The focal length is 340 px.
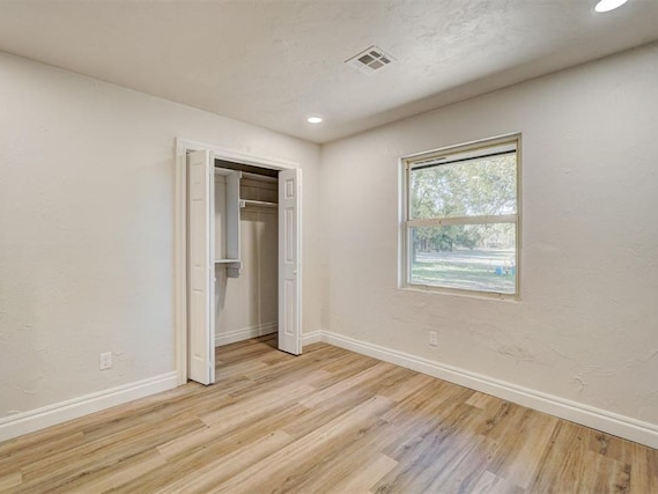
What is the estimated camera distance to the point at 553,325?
2567mm

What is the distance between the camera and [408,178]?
357 centimetres

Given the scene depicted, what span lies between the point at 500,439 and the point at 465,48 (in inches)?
99.5

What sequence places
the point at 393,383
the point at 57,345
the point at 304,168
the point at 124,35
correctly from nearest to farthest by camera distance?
the point at 124,35 < the point at 57,345 < the point at 393,383 < the point at 304,168

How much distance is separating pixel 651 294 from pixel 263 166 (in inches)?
130

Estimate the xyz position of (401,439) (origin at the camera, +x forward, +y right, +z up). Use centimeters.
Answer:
(224, 47, -126)

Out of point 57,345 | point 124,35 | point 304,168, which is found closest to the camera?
point 124,35

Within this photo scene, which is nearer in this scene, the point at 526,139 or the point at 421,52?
the point at 421,52

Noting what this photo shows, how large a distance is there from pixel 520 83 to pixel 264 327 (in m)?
3.90

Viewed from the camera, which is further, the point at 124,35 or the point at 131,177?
the point at 131,177

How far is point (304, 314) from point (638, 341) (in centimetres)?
299

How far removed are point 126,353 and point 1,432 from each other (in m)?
0.81

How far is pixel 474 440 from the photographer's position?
2.24 m

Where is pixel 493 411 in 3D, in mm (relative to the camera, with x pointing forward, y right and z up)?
(2619, 1241, -1245)

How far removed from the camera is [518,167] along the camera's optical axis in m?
2.79

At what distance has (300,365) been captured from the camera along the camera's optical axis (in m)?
3.50

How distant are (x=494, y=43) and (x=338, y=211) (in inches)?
91.5

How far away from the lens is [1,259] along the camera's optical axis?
215cm

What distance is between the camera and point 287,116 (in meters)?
3.32

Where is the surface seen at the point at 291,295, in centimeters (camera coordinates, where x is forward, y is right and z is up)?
(381, -42, -54)

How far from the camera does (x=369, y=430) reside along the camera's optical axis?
7.63 ft

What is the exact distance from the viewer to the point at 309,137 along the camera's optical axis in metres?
3.99

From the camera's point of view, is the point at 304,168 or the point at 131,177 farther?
the point at 304,168
